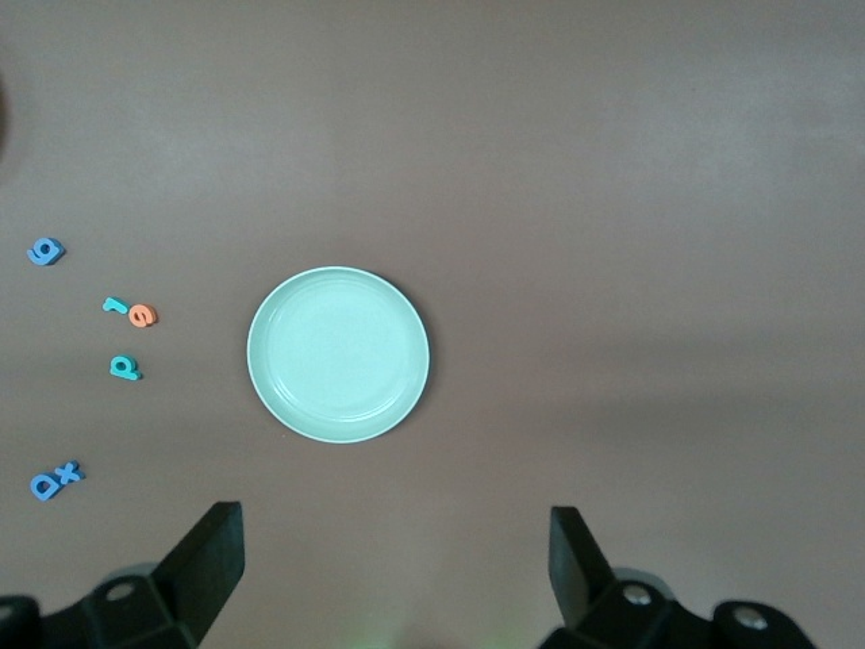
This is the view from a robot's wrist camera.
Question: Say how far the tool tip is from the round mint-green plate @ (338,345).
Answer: 438 mm.

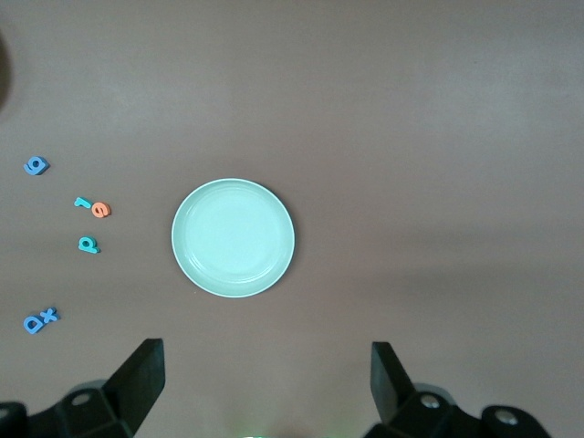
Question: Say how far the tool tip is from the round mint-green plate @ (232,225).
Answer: 435 mm.

